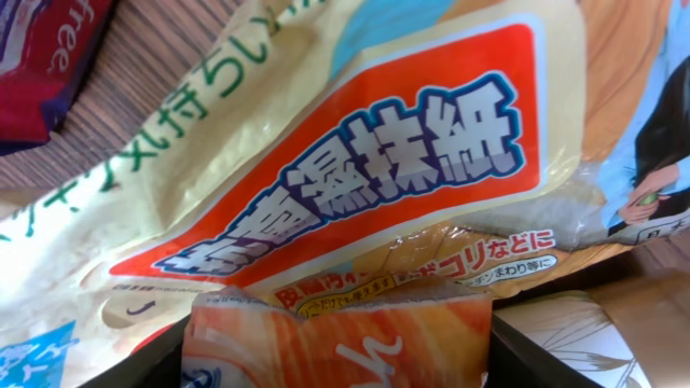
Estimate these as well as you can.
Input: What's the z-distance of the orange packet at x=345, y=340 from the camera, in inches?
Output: Maybe 2.7 inches.
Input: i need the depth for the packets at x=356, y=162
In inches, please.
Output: I'd estimate 2.9 inches.
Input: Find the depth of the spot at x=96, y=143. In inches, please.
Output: Roughly 5.0 inches.
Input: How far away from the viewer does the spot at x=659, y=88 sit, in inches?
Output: The spot at x=659, y=88 sits about 2.4 inches away.
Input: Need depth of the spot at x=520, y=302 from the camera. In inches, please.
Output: Approximately 4.2 inches.
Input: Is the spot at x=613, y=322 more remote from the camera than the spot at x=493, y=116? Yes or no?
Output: Yes
